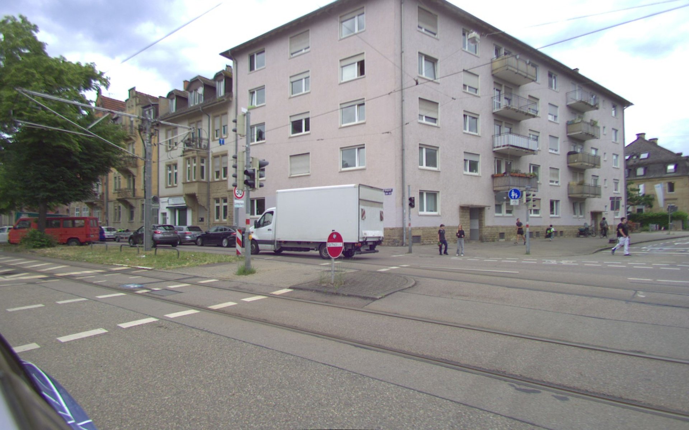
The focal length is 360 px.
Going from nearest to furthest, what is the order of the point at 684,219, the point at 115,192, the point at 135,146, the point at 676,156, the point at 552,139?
the point at 552,139, the point at 135,146, the point at 115,192, the point at 684,219, the point at 676,156

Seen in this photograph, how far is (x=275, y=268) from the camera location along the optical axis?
38.9 ft

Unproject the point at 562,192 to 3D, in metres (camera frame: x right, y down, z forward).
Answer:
(21.09, -1.93, 33.73)

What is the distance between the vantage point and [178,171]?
115ft

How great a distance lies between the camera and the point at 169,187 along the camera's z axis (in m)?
35.7

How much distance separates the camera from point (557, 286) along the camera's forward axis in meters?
8.13

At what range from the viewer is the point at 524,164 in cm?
2998

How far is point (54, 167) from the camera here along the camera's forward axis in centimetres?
2105

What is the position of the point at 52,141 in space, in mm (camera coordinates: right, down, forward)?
(-15120, -3751, 18921)

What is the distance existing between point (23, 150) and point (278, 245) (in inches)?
696

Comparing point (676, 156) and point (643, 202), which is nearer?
point (643, 202)

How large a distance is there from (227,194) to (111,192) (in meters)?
22.1

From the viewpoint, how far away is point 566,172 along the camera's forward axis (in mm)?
34290

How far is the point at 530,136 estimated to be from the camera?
3095 cm

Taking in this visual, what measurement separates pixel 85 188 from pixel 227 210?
10.2 m

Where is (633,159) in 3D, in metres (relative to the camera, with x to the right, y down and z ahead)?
(57.22, -10.23, 69.53)

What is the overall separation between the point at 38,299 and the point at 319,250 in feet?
32.0

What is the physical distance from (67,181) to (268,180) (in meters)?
12.5

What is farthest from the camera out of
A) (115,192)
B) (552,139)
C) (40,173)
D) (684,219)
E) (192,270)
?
(684,219)

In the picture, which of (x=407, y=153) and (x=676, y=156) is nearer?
(x=407, y=153)

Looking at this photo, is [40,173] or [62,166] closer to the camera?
[40,173]

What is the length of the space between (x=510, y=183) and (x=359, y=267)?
736 inches

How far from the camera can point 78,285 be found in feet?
30.6
